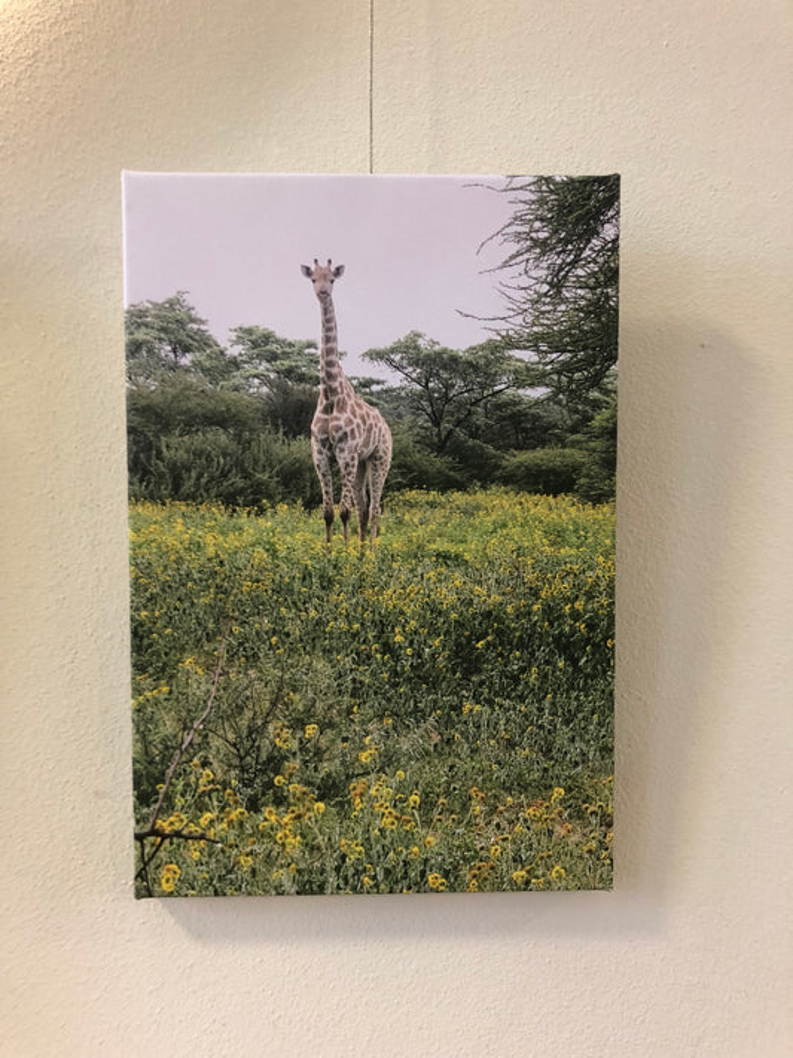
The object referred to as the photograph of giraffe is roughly 58.0 centimeters long.
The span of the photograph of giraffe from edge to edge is 39.1 centimeters.
